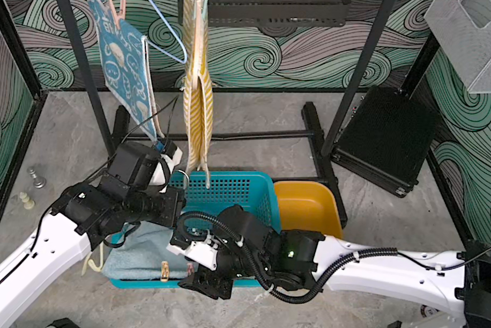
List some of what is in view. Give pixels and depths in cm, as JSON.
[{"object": "silver chess pawn", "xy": [39, 182], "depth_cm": 100.4}]
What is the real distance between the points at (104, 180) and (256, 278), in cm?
27.0
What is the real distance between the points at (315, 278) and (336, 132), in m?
0.48
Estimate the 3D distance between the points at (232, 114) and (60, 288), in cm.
64.5
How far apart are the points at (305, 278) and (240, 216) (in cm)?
12.3
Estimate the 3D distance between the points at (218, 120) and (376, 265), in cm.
71.9
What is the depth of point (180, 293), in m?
0.84
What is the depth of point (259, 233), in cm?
58.9
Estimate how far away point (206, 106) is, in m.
0.63
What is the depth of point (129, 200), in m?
0.60
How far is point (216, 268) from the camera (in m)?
0.66
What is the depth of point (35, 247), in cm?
47.5
